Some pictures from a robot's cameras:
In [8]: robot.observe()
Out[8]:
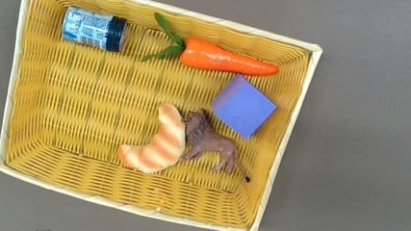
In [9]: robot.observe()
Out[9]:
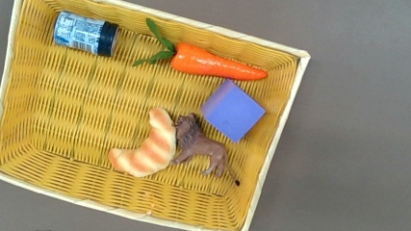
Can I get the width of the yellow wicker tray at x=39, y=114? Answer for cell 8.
38.0 cm
